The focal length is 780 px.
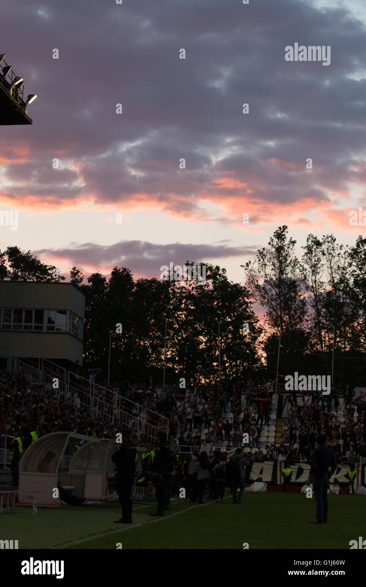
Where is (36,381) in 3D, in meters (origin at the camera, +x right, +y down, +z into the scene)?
(-9.20, 5.55, 49.22)

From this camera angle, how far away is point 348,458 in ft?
141

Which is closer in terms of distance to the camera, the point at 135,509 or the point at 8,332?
the point at 135,509

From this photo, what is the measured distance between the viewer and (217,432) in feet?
154

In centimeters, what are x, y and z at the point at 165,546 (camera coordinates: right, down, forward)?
(-29, 412, 1273)

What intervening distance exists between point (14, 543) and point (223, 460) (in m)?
16.2

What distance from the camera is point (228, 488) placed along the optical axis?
41.0 metres

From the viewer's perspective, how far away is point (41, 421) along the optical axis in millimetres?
29859

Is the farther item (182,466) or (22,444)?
(182,466)

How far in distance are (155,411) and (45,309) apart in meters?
11.3

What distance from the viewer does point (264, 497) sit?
3222 centimetres

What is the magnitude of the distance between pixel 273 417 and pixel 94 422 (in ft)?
63.9

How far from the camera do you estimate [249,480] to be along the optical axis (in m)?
39.5

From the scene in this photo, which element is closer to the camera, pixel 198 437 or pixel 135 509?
pixel 135 509

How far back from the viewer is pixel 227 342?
7819cm

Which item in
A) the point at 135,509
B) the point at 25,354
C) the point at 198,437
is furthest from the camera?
the point at 25,354

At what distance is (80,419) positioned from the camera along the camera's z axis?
35531 mm

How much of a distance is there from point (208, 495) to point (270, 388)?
2196cm

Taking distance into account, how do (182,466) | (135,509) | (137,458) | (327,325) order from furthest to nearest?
(327,325)
(182,466)
(137,458)
(135,509)

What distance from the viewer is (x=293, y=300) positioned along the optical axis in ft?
257

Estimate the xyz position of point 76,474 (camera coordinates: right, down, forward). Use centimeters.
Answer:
(-316, 537, 2320)

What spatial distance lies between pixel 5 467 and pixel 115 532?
11005mm

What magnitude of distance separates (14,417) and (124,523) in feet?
44.4
